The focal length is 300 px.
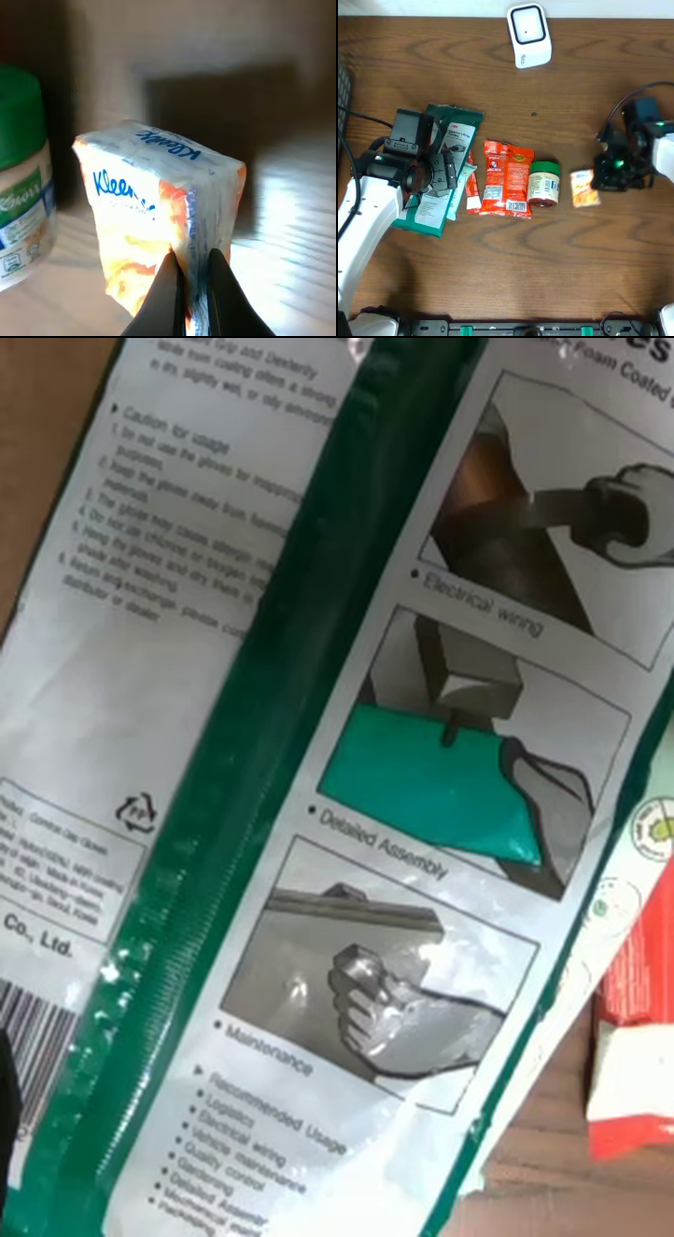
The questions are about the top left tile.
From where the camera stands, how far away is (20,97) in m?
0.110

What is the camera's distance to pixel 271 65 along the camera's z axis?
9.6 centimetres

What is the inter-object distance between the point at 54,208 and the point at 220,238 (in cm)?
8.8

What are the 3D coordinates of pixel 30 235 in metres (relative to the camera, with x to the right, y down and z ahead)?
(-0.057, 0.028, 0.131)

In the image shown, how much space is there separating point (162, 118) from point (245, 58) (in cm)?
3.9

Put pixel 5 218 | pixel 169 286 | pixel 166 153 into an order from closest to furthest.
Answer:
1. pixel 169 286
2. pixel 166 153
3. pixel 5 218

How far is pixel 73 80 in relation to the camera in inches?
5.15

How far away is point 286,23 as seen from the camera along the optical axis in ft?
0.292

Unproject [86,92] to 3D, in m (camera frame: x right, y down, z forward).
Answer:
(-0.034, -0.032, 0.130)

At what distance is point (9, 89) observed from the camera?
0.115m

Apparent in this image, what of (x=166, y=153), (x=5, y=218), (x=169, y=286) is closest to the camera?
(x=169, y=286)

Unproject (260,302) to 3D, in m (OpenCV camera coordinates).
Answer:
(0.044, 0.064, 0.142)

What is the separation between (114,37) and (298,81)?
0.224ft

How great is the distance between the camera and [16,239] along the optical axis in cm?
12.5

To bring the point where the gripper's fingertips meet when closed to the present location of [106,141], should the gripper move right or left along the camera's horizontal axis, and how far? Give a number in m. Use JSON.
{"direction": "left", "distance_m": 0.026}

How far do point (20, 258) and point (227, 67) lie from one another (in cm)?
11.3

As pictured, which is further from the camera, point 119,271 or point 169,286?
point 119,271

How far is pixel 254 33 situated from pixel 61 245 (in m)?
0.158

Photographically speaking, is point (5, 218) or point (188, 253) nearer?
point (188, 253)

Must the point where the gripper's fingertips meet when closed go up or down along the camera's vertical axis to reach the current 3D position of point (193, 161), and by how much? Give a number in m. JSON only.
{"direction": "up", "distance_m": 0.036}

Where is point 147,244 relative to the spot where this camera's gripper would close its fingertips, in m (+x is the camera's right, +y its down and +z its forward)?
(-0.012, -0.010, 0.003)

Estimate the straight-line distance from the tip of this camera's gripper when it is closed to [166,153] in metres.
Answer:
0.040

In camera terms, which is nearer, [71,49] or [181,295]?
[181,295]

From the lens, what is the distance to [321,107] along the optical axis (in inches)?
3.73

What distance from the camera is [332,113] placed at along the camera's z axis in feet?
0.308

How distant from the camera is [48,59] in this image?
131 mm

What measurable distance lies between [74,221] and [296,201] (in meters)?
0.117
